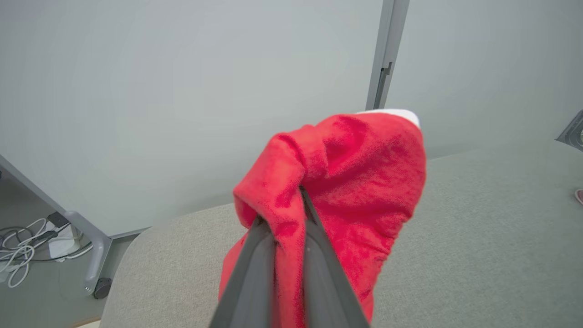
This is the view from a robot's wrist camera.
Depth-wise, of the point at x=532, y=111 and the point at x=178, y=111, the nearer is the point at x=178, y=111.
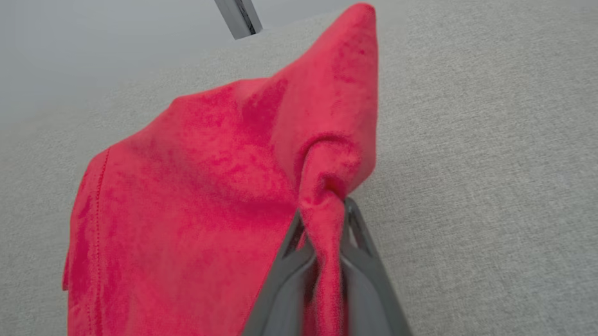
Depth-wise, of the point at x=267, y=9 and the point at x=558, y=299, the nearer is the point at x=558, y=299.
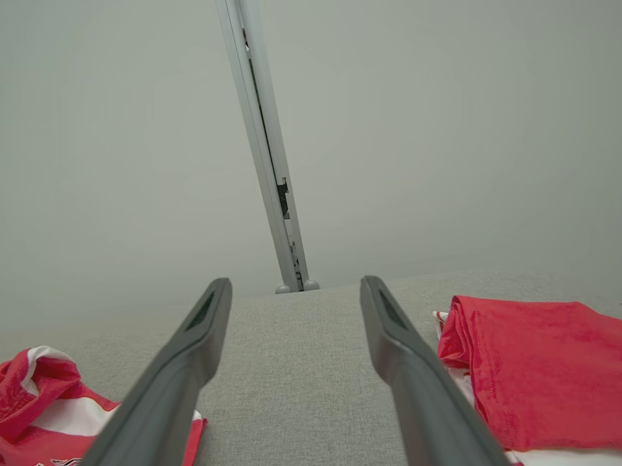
Depth-wise, of the point at x=537, y=428 and the point at x=49, y=204, the nearer is the point at x=537, y=428.
